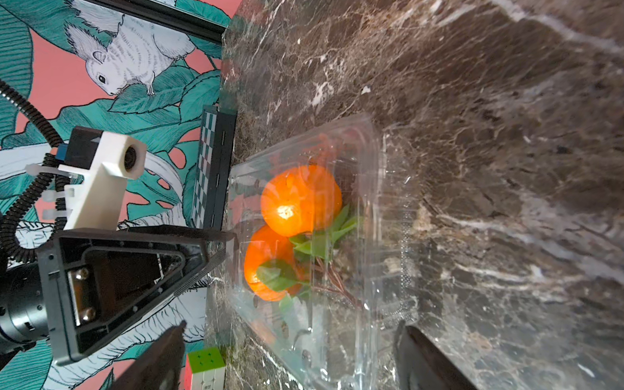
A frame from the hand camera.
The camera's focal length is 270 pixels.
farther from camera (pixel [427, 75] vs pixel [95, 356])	pixel [95, 356]
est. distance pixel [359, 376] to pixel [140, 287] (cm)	16.4
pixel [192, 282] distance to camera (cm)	22.8
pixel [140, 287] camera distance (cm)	17.0
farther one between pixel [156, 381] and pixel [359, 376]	pixel [359, 376]
